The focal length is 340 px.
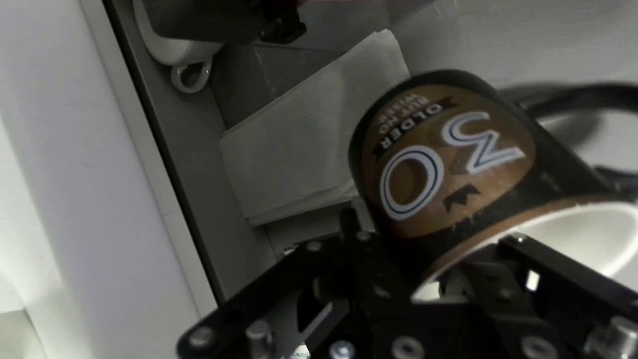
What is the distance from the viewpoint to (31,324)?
0.177 meters

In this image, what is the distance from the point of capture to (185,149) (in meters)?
0.313

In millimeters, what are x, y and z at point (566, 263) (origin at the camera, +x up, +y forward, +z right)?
(-26, 105, 78)

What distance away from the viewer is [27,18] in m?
0.123

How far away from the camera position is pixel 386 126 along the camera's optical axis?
0.150m

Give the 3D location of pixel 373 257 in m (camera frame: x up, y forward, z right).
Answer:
(-0.025, 0.107, 0.019)

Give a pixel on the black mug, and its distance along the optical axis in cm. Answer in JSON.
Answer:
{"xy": [443, 159], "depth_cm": 12.3}

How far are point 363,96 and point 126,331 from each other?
0.177 m

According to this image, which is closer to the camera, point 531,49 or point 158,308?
point 158,308

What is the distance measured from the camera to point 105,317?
0.115 meters

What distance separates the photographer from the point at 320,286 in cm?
11.1

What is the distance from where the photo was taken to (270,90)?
0.996ft

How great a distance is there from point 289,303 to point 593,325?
8.2cm

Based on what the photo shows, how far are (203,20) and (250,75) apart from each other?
0.181 metres

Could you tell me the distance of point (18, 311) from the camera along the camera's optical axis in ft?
0.600

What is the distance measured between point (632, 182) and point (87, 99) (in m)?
0.248

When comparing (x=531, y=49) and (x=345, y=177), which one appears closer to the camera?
(x=531, y=49)

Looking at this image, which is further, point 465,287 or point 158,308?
point 158,308
